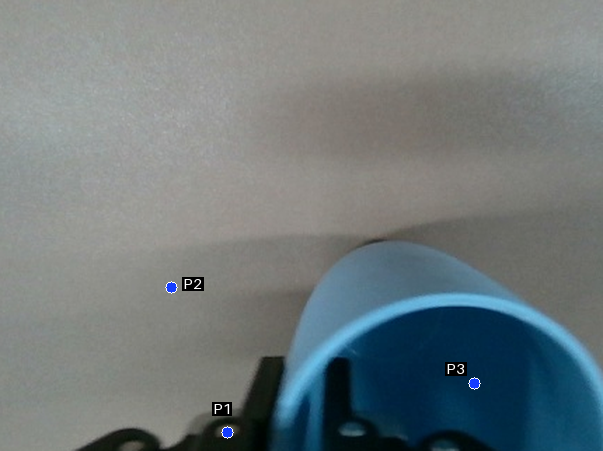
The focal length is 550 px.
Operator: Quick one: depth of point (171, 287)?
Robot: About 21.3 cm
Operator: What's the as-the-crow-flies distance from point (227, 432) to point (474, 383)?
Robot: About 9.2 cm
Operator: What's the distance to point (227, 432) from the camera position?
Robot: About 12.3 cm
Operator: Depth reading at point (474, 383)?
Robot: About 17.8 cm
